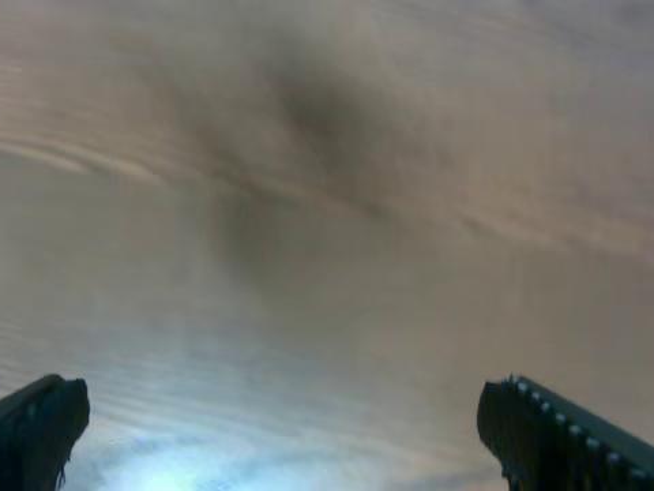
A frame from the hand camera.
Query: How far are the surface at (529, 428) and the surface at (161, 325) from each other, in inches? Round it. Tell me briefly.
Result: I'd say 11in.
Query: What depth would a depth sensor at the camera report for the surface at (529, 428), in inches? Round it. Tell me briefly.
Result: Roughly 4in from the viewpoint.
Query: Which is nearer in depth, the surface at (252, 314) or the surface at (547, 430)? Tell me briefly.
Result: Should be the surface at (547, 430).
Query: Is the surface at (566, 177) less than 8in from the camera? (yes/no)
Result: No.
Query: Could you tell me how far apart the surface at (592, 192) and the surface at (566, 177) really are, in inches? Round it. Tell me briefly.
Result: The distance is about 1in.
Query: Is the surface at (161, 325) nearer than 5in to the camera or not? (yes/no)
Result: No.
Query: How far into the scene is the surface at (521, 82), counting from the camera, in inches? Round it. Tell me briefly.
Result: Maybe 17in.
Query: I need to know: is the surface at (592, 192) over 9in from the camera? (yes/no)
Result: Yes.
